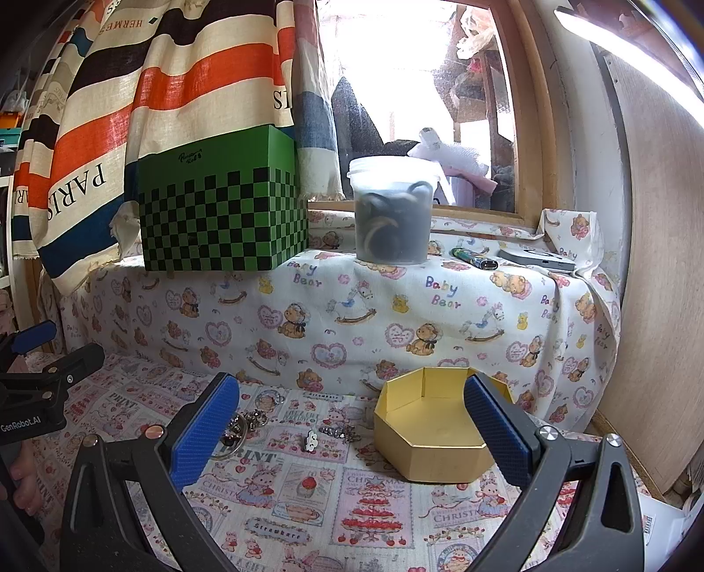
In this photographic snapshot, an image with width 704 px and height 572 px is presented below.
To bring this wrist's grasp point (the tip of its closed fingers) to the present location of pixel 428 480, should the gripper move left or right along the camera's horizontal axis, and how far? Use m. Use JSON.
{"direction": "right", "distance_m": 0.056}

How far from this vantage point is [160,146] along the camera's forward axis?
0.28 metres

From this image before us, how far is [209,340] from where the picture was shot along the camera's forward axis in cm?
29.2

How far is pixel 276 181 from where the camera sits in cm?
22.3

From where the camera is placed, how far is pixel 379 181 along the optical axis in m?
0.24

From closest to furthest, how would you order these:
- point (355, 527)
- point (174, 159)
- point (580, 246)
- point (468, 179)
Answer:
1. point (355, 527)
2. point (174, 159)
3. point (580, 246)
4. point (468, 179)

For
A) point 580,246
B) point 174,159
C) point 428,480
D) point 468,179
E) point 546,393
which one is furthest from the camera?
point 468,179

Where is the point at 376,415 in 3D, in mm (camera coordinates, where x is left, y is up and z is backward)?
(-20, -95, -201)

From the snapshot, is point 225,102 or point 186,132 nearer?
point 225,102

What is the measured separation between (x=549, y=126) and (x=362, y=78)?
20.65 inches

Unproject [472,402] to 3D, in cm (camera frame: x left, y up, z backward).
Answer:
(-4.7, -4.2, -9.3)

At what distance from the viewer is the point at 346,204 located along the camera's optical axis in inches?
14.71

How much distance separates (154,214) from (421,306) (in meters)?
0.30

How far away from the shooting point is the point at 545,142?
0.30 m

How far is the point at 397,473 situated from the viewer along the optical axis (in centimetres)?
18.2

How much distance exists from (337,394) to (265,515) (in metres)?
0.17

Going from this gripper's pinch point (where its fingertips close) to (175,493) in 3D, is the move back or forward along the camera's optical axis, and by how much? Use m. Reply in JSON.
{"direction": "back", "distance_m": 0.090}

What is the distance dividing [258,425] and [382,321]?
0.532 feet

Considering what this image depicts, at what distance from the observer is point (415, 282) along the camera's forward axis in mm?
243

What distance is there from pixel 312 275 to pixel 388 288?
0.239 feet

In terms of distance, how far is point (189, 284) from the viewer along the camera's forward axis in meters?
0.27

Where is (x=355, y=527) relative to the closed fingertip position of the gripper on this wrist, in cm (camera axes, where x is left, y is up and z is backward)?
(-0.1, -11.9, -0.4)

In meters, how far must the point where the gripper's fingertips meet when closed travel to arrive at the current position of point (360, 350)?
0.14

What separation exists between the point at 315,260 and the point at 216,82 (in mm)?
316

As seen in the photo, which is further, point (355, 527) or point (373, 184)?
point (373, 184)

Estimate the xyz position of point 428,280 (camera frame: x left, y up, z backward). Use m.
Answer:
(-0.070, 0.015, -0.241)

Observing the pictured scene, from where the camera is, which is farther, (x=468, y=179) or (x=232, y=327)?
(x=468, y=179)
